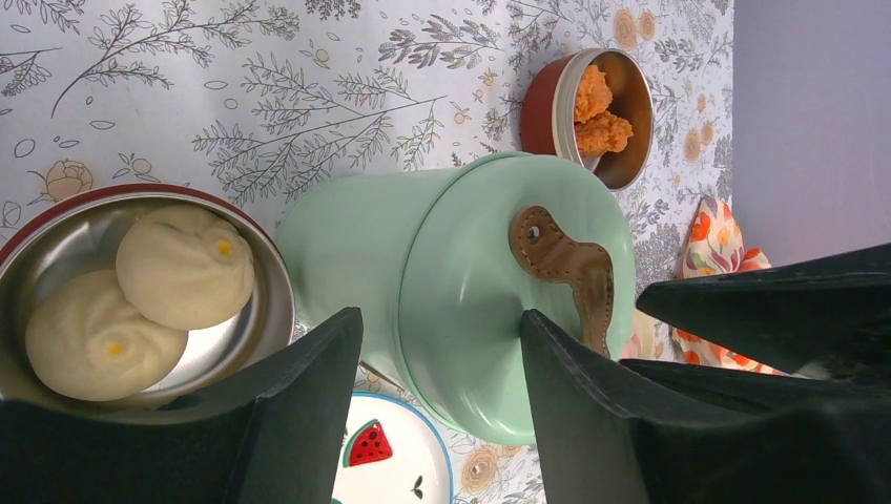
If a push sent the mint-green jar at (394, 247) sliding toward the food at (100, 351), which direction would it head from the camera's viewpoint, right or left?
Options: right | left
left
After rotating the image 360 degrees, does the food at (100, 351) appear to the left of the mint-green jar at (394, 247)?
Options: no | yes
yes
